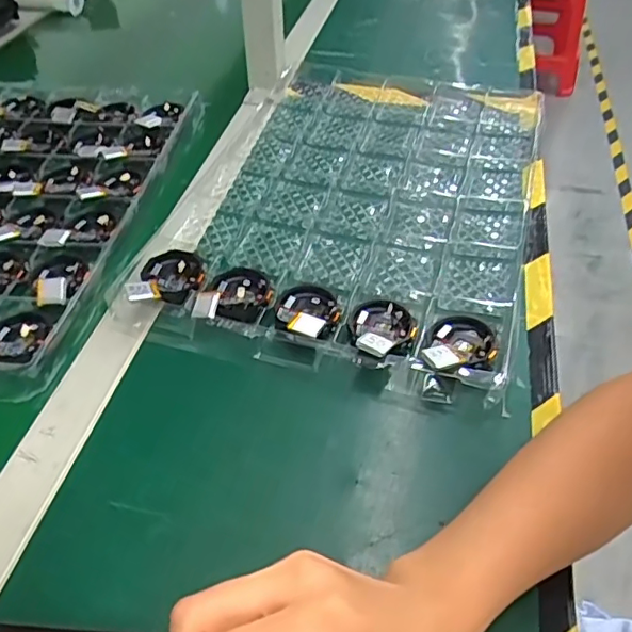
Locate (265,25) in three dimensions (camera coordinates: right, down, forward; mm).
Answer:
(-55, -318, 672)

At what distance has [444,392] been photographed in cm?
41.0

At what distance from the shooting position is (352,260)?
52.0 centimetres

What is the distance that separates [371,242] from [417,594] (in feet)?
1.059

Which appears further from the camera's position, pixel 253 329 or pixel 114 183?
pixel 114 183

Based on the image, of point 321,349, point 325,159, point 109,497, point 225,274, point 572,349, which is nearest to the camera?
point 109,497

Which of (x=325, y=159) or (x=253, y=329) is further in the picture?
(x=325, y=159)

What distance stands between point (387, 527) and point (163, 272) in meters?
0.273

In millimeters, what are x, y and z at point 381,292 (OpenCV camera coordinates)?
(52, -19, 491)

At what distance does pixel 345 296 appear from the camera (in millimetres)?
488

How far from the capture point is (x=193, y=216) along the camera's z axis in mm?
562

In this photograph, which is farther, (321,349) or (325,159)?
(325,159)

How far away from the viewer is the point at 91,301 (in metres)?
0.499

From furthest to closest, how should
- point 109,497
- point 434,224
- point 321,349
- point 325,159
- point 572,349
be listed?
1. point 572,349
2. point 325,159
3. point 434,224
4. point 321,349
5. point 109,497

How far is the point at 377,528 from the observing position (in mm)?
354

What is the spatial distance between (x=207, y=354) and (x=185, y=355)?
1.5 cm

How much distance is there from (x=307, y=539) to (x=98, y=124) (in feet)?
1.752

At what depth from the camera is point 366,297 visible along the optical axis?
487 mm

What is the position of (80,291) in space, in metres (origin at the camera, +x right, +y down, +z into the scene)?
(-0.190, -0.020, 0.498)

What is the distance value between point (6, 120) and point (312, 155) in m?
0.355

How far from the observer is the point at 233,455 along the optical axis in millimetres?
394

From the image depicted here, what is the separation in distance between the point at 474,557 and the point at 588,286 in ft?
4.734

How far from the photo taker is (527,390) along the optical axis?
0.422 m
